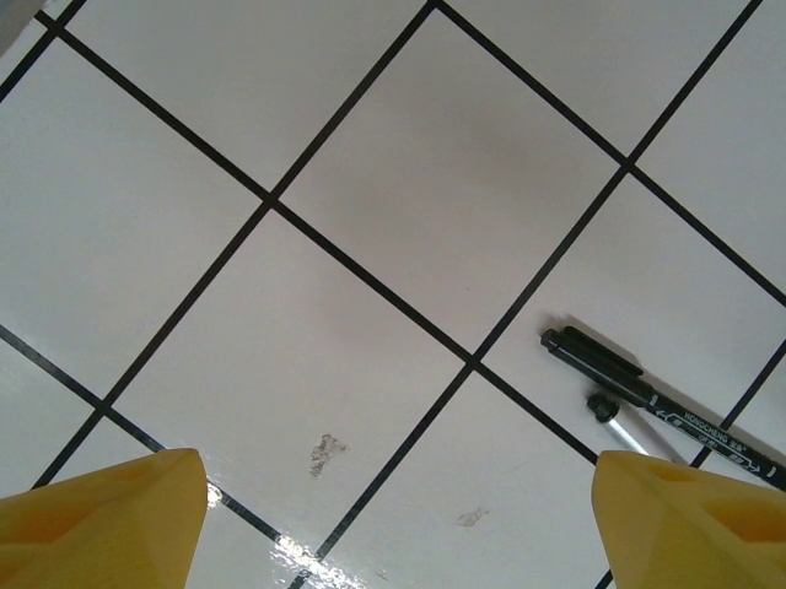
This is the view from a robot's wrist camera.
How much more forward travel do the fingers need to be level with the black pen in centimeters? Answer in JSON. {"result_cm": 9.0}
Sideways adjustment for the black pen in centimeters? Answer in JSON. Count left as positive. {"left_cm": -6.7}
